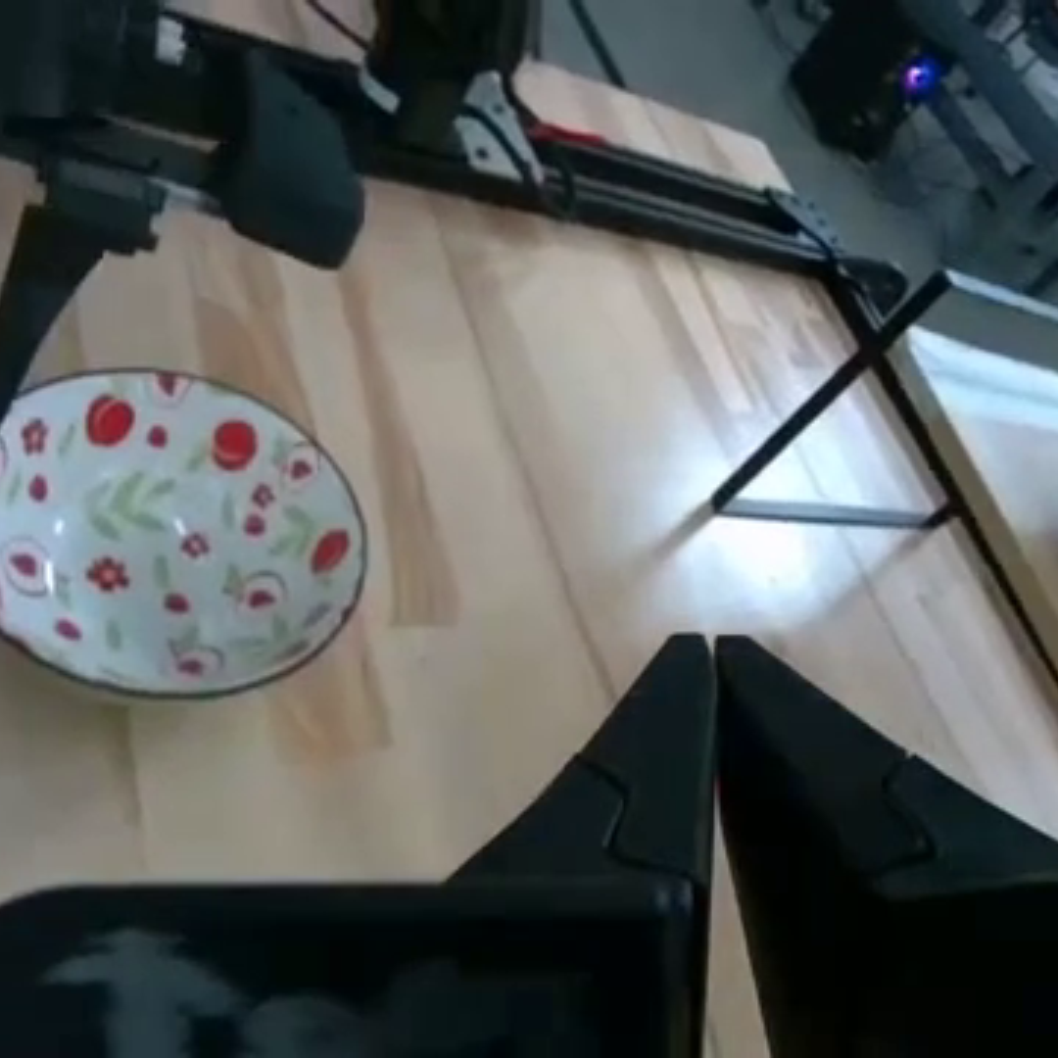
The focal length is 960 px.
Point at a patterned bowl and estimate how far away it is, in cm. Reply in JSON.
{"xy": [148, 527], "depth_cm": 33.6}
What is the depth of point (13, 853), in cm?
26.7
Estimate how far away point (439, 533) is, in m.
0.415
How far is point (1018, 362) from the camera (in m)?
0.490
